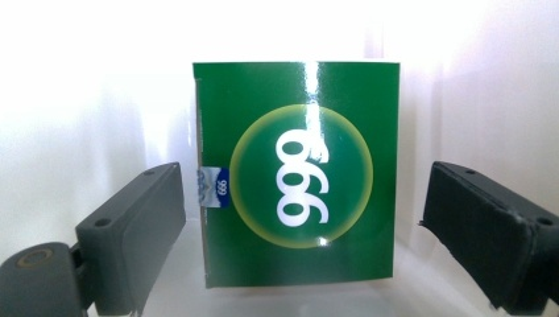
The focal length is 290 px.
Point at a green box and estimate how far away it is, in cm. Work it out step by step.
Pixel: (297, 119)
Opposite edges: (296, 63), (302, 283)
Apparent span = √((302 − 296)² + (283 − 63)²) = 220 px
Actual span ≈ 8.2 cm
Depth = focal length × actual span ÷ apparent span = 290 × 8.2 ÷ 220 = 10.8 cm
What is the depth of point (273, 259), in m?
0.11
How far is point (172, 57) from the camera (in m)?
0.18
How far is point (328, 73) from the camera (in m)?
0.10
